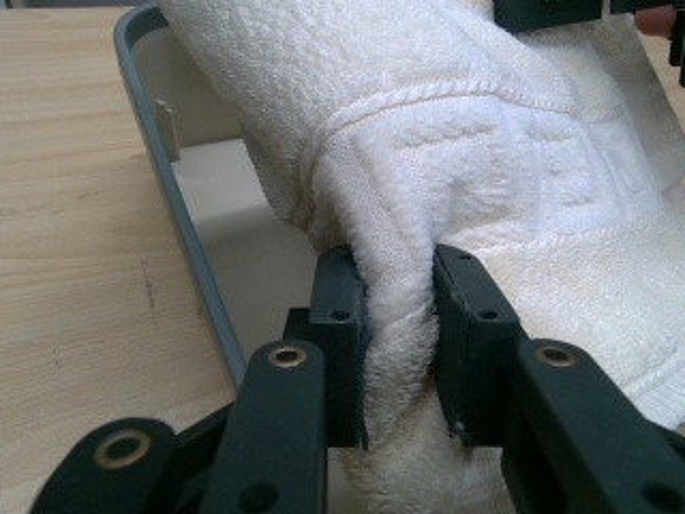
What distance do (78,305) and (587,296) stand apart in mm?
216

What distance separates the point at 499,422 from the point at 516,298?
0.052 m

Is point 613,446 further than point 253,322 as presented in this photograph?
No

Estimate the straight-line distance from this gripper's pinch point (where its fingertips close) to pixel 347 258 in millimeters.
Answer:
17

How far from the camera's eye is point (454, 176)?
0.368ft

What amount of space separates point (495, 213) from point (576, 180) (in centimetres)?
5.7

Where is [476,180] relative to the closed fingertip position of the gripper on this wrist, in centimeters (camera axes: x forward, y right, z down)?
(0.6, 2.4, -2.7)

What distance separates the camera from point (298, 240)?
0.873 ft

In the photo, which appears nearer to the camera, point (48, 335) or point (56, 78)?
point (48, 335)

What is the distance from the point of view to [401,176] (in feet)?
0.320

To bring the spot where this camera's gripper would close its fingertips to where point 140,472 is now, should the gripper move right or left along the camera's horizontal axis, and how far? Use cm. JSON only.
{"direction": "left", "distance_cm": 3.4}

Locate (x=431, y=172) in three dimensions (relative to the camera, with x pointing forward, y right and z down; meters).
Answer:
(0.106, 0.020, -0.019)

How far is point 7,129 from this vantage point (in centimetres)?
27.9

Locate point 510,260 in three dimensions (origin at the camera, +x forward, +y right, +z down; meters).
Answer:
(0.127, 0.046, 0.001)

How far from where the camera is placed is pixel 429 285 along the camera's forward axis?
9.5 centimetres

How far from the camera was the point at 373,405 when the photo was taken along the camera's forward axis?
0.303 feet

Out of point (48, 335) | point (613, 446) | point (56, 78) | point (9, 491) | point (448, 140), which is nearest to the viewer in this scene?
point (613, 446)

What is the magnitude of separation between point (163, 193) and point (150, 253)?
96mm

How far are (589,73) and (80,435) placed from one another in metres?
0.252

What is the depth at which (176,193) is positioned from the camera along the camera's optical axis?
0.522ft

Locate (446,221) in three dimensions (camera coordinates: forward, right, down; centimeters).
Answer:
(11.3, 2.5, -0.9)

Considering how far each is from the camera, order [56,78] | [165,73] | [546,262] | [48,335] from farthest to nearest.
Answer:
1. [56,78]
2. [165,73]
3. [48,335]
4. [546,262]

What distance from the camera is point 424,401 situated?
0.310 feet

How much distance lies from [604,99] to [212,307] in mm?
170

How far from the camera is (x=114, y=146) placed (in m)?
0.286

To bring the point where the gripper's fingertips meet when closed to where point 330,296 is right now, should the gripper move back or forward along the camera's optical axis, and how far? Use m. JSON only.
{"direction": "back", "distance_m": 0.029}

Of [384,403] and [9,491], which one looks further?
[9,491]
